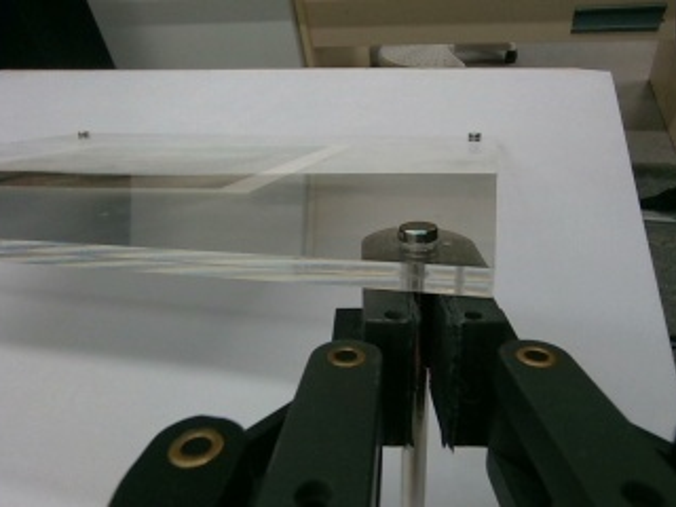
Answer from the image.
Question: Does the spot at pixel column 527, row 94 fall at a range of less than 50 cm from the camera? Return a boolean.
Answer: True

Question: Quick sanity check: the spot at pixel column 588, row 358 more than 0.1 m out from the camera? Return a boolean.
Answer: True

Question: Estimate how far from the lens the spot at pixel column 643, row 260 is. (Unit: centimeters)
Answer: About 19.7 cm

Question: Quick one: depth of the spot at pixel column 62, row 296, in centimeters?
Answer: About 24.2 cm

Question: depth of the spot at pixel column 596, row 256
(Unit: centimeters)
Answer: About 20.3 cm

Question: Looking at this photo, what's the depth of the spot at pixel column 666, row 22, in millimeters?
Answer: About 1067 mm

